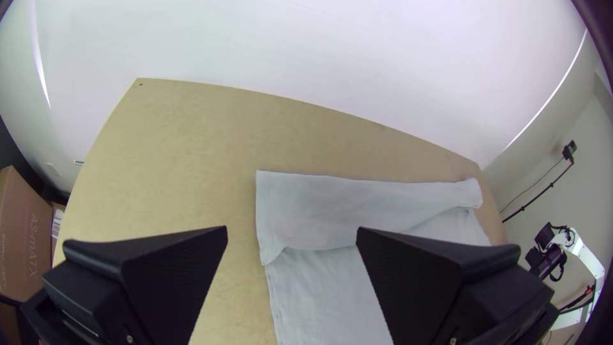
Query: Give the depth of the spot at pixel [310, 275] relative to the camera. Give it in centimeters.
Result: 26.8 cm
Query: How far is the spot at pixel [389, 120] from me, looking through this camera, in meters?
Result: 0.550 m
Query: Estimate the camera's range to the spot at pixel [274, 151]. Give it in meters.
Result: 0.369 m
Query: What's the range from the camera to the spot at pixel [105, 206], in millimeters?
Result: 221 mm
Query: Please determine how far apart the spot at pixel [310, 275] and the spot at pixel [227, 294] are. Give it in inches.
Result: 4.3 in
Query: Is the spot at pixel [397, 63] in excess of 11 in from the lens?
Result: yes
